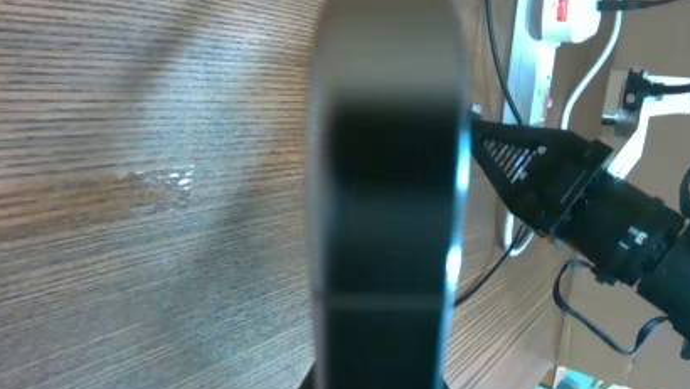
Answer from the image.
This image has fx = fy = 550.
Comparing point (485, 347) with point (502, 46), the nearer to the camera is point (502, 46).
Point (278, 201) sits 25.8 centimeters from the camera.
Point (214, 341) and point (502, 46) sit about 32.2 centimeters from each other.
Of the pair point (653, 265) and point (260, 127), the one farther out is point (653, 265).
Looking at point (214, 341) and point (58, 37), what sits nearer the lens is point (58, 37).
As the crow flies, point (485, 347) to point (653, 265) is 28.4 centimeters.
